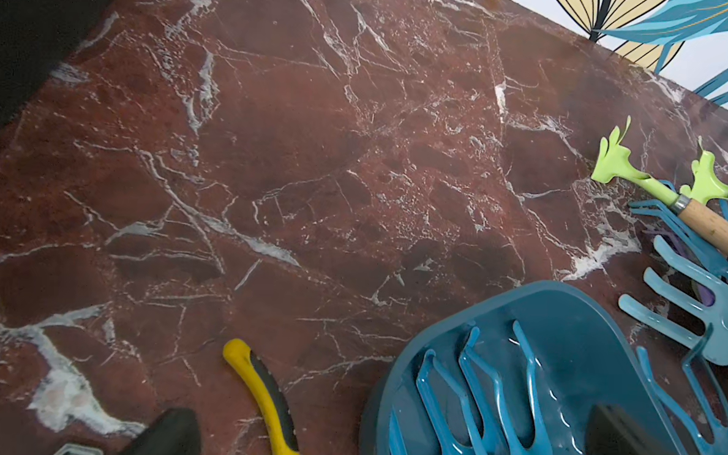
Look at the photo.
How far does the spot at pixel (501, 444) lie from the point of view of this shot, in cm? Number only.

24.6

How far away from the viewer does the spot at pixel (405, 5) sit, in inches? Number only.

15.5

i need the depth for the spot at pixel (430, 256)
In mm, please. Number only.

295

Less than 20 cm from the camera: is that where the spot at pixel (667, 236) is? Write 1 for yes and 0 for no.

0

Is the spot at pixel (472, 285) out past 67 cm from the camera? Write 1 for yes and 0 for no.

0

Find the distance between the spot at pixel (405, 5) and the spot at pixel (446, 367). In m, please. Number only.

0.319

